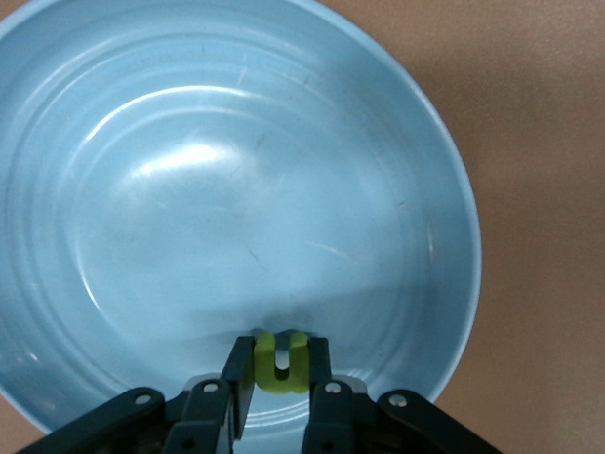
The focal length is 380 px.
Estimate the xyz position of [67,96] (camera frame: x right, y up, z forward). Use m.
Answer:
(-0.085, 0.047, 0.136)

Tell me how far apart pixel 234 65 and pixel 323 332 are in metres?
0.11

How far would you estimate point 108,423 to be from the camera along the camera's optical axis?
3.89 inches

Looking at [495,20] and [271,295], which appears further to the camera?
[271,295]

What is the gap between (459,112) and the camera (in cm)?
13.6

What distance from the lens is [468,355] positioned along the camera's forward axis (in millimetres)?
164

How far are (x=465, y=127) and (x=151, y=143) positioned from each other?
0.384ft

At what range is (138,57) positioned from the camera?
13.1 cm

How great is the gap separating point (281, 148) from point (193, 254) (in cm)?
5.6

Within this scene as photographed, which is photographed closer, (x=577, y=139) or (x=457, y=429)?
(x=457, y=429)

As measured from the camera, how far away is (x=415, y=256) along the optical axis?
142 mm

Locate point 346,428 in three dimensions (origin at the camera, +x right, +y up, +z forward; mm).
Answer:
(11, -49, 91)

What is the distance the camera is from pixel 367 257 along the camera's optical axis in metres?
0.15

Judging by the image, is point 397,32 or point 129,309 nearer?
point 397,32

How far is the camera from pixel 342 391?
0.12 m

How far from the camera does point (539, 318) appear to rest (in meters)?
0.16

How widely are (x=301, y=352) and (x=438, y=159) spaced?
89 millimetres
